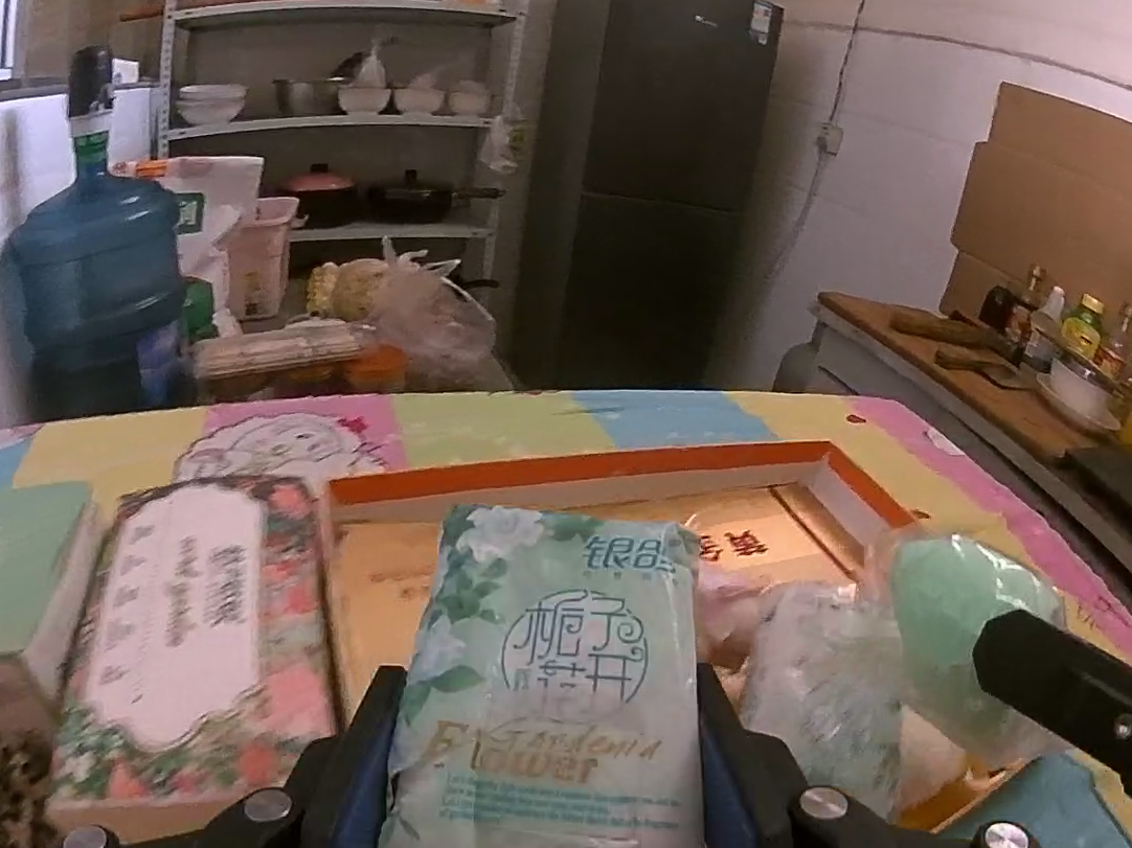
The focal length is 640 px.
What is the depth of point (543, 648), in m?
0.105
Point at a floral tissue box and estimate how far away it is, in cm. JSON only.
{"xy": [197, 687], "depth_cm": 15.1}
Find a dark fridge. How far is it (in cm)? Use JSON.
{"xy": [656, 88], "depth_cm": 148.4}
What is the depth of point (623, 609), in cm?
11.0
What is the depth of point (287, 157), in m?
1.652
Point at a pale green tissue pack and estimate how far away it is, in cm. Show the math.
Location: (545, 743)
Endpoints: (401, 709), (697, 740)
Apparent span = √((697 - 401)² + (740 - 709)²) = 298 px
True span ≈ 4.8 cm
Distance = focal length × true span / apparent span = 640 × 4.8 / 298 = 10.3 cm
